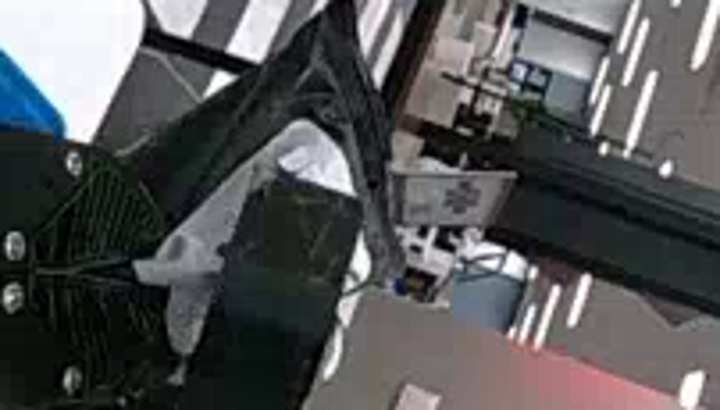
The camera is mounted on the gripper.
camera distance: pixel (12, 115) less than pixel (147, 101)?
Yes.
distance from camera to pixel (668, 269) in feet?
6.0 ft.
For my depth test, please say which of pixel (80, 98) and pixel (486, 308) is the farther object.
Pixel (486, 308).
